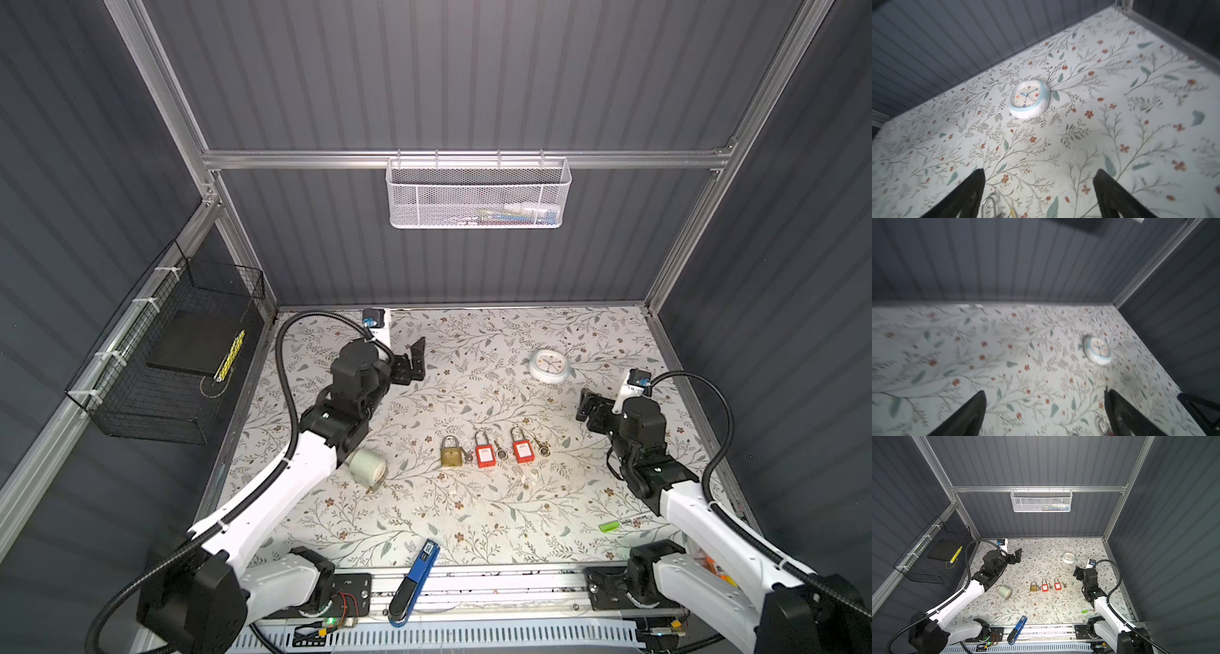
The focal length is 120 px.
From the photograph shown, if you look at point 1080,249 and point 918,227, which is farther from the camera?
point 1080,249

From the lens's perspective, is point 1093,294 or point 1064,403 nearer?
point 1064,403

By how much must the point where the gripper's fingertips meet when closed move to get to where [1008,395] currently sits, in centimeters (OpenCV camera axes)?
(-9.3, 10.9, 21.2)

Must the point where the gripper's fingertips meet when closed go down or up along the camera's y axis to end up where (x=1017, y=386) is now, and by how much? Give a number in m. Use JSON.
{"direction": "down", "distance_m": 0.095}

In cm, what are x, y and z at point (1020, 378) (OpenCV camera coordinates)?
(-6.9, 13.3, 33.7)

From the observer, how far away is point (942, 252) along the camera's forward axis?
32.7 cm

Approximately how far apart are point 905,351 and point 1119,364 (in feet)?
2.153

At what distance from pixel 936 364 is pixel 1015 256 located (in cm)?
35.3

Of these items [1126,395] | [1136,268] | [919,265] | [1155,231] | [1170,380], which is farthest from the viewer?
[1136,268]

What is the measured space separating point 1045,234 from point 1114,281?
453 mm

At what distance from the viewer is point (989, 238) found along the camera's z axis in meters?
0.336

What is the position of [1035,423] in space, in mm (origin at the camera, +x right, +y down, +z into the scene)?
(-25, 214, 291)

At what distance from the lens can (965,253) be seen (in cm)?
34.5

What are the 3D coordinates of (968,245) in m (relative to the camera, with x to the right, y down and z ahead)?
(-0.212, -0.208, 0.333)

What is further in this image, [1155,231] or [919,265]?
[1155,231]

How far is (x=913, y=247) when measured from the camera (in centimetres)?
30.1

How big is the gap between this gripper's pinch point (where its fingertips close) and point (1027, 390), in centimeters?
25.9

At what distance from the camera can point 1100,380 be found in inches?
16.24

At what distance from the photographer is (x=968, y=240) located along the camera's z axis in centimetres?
32.5

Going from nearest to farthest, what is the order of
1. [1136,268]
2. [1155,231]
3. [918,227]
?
[918,227] → [1155,231] → [1136,268]

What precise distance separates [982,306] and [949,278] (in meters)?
0.120

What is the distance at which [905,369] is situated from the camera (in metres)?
0.274

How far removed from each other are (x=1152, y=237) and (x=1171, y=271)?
0.177m

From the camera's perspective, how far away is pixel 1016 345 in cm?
39.0

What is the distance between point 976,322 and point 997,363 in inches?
5.90

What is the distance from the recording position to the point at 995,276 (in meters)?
0.421

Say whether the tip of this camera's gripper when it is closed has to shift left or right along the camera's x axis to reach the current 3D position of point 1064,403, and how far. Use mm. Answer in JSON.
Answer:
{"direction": "right", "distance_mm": 51}
